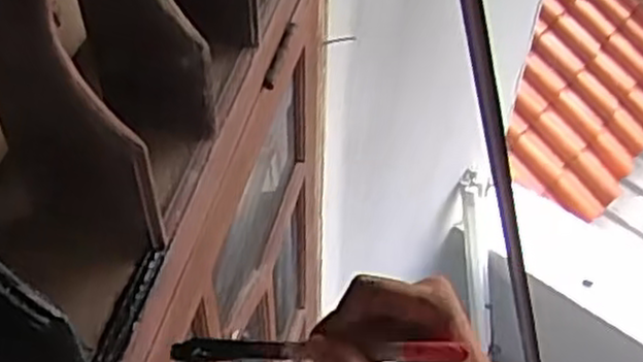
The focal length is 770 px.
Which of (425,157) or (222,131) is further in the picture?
(425,157)

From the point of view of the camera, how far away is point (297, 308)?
45.11 inches

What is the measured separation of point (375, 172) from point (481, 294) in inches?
20.41

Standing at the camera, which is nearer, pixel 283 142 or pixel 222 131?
pixel 222 131

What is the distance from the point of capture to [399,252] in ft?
6.018

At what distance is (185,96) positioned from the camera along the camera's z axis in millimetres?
532

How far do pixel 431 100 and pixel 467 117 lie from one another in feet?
0.366

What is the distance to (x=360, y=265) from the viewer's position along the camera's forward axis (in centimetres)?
180.6

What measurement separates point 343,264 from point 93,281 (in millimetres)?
1347

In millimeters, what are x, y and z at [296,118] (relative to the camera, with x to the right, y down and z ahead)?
(-27, -68, 831)

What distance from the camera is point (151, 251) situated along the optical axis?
1.536 feet

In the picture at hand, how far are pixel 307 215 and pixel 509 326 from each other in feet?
3.475

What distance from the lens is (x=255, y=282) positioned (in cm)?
78.6

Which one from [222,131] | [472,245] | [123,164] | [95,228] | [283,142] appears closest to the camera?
[123,164]

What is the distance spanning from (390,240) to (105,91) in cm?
132.5

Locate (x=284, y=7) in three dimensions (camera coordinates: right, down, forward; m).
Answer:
(-0.031, -0.147, 0.649)

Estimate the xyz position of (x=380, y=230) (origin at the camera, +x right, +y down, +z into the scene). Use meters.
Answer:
(0.134, 0.112, 1.759)

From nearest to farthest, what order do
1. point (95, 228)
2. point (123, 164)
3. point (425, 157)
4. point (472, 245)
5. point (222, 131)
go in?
1. point (123, 164)
2. point (95, 228)
3. point (222, 131)
4. point (425, 157)
5. point (472, 245)

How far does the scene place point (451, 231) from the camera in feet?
6.104

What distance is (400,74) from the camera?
1.446 m

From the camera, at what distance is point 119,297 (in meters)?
0.445

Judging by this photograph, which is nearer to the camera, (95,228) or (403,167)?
(95,228)

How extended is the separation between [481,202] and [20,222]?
1.450 meters
